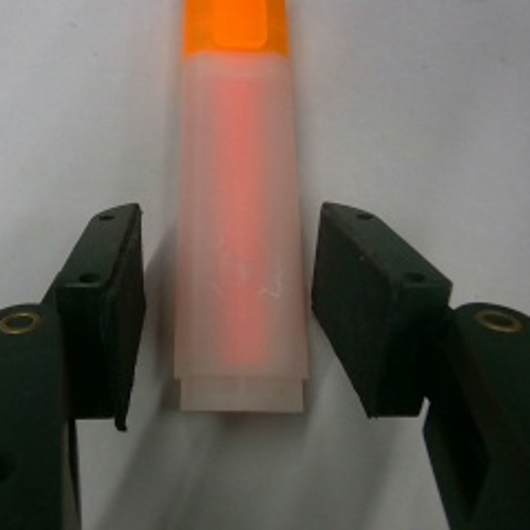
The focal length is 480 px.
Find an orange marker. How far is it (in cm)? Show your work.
Position in the image: (237, 221)
Endpoints: (179, 206), (299, 206)
Apparent size = 299 - 179 = 120 px
True size ≈ 2.5 cm
Distance from the camera = focal length * true size / apparent size = 480 * 2.5 / 120 = 10.0 cm
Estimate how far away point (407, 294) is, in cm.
6.7
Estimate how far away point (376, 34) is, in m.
0.13
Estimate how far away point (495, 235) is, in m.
0.11
